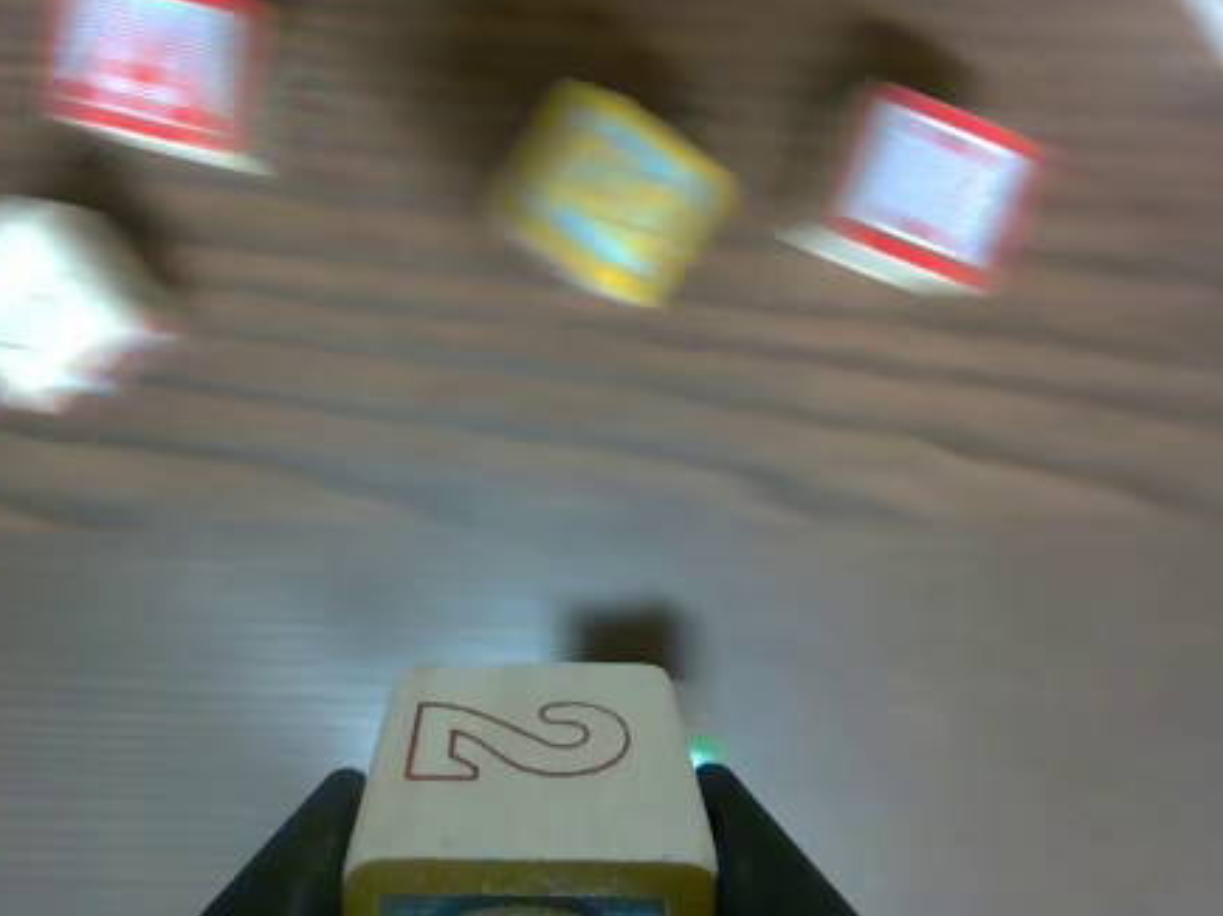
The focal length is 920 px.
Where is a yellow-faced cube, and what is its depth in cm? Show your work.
Location: (612, 198)
Opposite edges: (559, 268), (658, 124)
Span in the image = sqrt((658 - 559)^2 + (268 - 124)^2) = 175 px
Physical span: about 3.2 cm
Distance = focal length * physical span / span in the image = 920 * 3.2 / 175 = 16.8 cm
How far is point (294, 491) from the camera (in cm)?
21.5
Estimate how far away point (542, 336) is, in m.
0.209
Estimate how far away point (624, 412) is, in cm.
21.3
